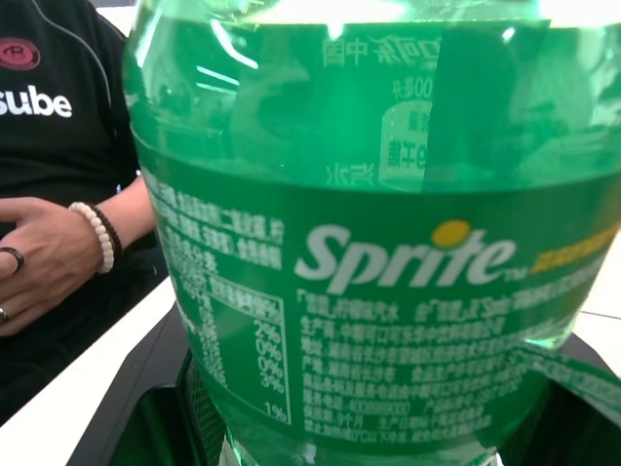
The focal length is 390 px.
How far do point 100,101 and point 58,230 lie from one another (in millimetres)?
289

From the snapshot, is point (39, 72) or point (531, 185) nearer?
point (531, 185)

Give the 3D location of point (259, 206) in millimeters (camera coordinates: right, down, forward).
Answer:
(-7, -4, 51)

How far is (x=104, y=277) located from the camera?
0.51m

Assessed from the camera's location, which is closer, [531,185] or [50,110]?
[531,185]

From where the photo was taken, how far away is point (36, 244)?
361 millimetres

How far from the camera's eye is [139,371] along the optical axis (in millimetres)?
63

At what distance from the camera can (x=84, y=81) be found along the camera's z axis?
0.56 metres

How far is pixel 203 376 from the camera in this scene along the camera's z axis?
0.210 feet

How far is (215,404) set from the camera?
65 millimetres

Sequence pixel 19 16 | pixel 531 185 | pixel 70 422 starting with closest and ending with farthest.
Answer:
pixel 531 185
pixel 70 422
pixel 19 16

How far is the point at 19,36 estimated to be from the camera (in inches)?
20.03

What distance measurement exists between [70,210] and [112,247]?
0.06 meters

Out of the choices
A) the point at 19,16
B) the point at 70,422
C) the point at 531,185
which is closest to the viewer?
the point at 531,185

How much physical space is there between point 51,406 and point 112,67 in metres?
0.53

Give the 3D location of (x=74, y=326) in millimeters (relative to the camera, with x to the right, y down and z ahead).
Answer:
(-286, 113, 460)

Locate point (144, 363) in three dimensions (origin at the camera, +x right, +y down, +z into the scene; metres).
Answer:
(-0.028, 0.022, 0.065)

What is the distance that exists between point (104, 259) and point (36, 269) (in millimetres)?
69

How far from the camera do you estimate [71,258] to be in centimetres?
38.9

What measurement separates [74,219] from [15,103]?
235 millimetres

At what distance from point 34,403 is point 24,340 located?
248 millimetres

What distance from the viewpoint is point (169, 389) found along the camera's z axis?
0.201 feet
